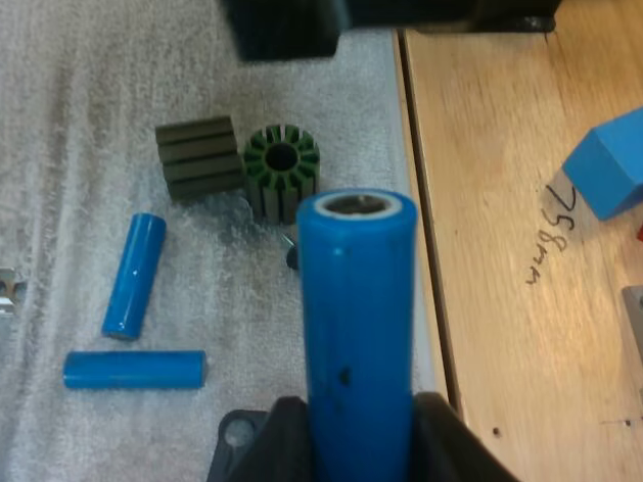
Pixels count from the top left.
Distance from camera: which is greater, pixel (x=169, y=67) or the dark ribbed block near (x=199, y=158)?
pixel (x=169, y=67)
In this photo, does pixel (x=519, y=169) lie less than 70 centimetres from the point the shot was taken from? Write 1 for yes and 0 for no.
1
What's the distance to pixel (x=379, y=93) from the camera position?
38.8 centimetres
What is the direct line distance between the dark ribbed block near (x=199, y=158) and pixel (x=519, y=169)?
18.7 centimetres
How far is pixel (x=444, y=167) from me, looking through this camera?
36.9 centimetres
